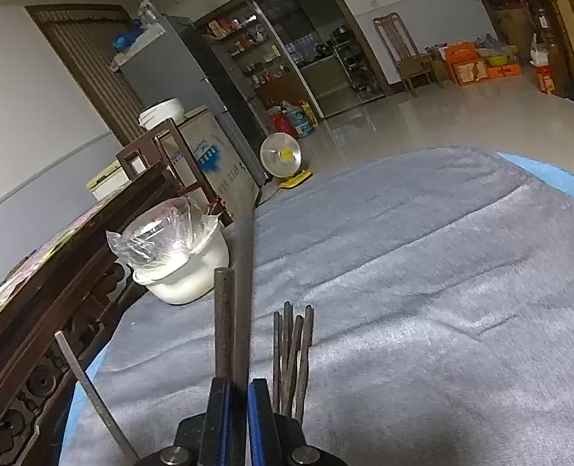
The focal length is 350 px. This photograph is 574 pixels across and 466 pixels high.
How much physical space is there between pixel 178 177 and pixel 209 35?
10.147 feet

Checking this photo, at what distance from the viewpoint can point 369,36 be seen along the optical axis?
3969mm

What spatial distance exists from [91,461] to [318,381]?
1.060ft

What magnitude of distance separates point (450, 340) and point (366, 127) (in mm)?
3482

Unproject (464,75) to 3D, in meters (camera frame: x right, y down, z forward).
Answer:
(2.100, -1.900, 3.366)

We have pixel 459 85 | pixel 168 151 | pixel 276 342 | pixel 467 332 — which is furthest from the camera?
pixel 459 85

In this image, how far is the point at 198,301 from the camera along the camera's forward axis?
565mm

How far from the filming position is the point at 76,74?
219.3 centimetres

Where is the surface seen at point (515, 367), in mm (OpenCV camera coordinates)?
(197, 98, 229)

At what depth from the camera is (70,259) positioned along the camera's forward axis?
2.017ft

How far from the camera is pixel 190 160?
1.66 m

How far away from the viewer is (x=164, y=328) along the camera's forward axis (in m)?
0.54

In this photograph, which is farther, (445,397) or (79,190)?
(79,190)

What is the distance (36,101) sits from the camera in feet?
5.77

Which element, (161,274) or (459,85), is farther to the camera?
(459,85)

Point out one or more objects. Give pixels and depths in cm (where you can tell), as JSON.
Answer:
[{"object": "carved dark wood cabinet", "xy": [48, 350], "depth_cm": 50.0}, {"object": "dark metal stick", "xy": [243, 294]}, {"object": "grey cloth", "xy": [454, 322], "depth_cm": 30.0}]

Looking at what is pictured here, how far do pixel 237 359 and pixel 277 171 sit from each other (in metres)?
2.71

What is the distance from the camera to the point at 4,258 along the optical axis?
4.169 ft
